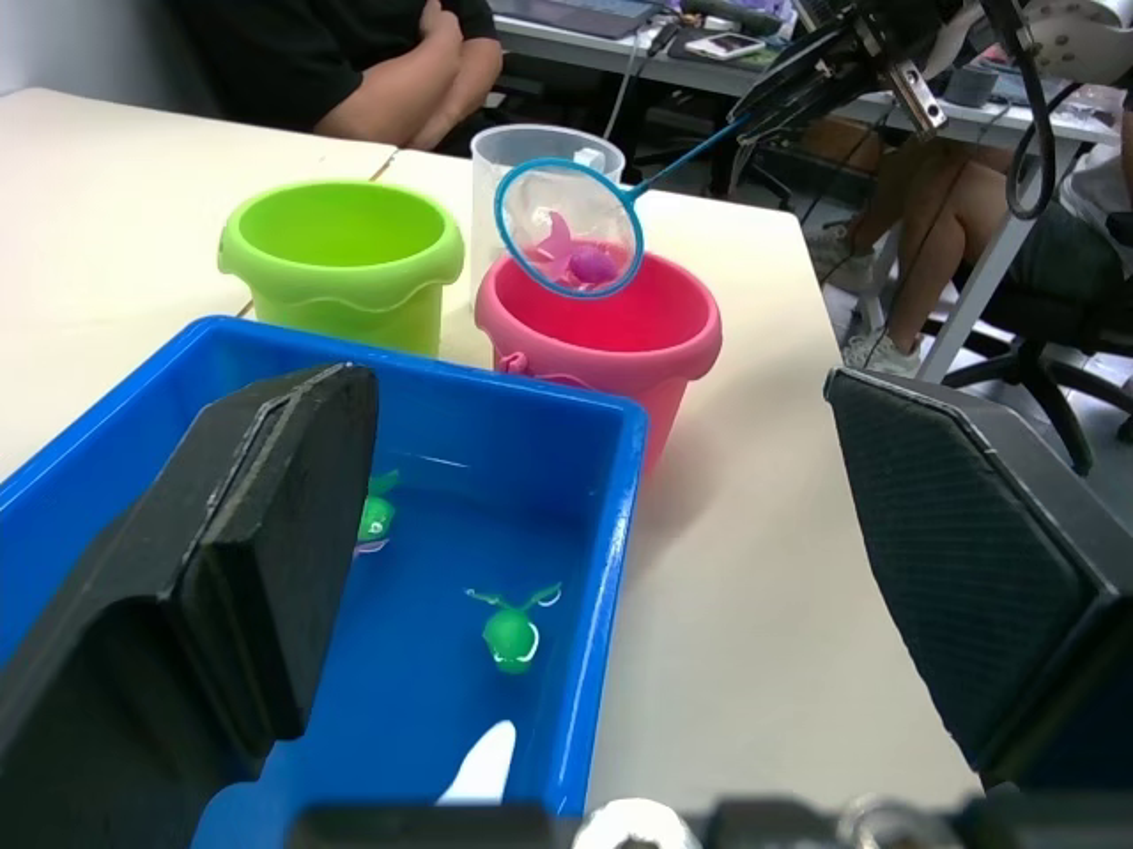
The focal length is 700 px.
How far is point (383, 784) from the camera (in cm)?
21.2
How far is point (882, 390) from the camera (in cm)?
8.6
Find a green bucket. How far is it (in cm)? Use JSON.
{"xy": [347, 252], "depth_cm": 38.8}
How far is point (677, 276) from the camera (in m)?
0.34
